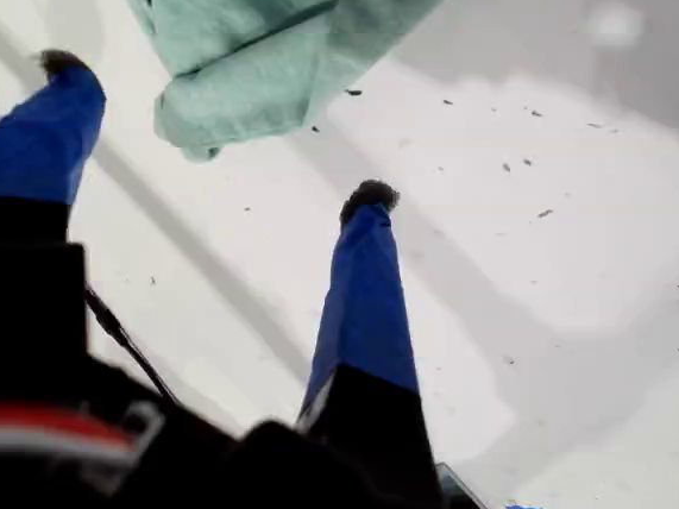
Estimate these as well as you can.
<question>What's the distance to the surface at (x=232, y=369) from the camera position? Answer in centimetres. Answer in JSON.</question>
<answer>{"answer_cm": 43.9}</answer>
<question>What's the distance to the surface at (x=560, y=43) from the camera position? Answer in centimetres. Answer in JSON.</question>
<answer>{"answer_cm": 18.7}</answer>
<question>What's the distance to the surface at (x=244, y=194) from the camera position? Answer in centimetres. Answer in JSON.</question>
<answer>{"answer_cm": 31.8}</answer>
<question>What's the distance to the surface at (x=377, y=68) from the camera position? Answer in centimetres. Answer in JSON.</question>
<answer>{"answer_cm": 22.5}</answer>
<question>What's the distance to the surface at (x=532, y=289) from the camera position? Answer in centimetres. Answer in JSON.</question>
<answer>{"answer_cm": 25.1}</answer>
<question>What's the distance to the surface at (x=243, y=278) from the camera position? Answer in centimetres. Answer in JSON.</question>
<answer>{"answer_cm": 36.5}</answer>
